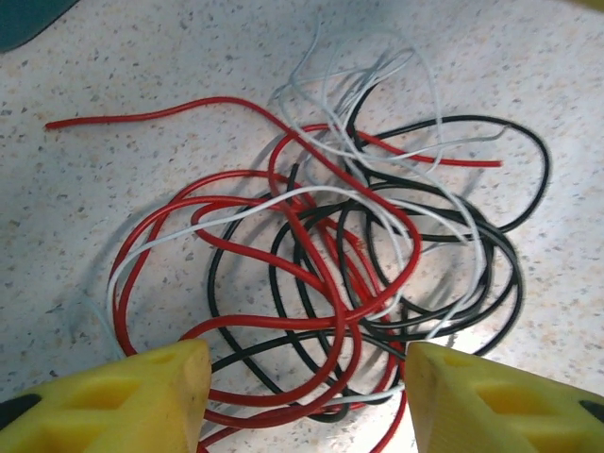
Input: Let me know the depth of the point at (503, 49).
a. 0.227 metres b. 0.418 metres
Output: a.
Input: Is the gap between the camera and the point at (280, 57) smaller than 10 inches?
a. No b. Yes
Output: b.
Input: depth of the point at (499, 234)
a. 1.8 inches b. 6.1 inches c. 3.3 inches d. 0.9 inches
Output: b.
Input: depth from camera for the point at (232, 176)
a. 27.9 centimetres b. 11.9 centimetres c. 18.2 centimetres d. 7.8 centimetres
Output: c.
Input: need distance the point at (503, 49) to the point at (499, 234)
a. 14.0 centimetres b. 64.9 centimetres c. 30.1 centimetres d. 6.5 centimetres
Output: a.
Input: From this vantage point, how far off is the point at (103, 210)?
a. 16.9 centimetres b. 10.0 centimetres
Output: a.
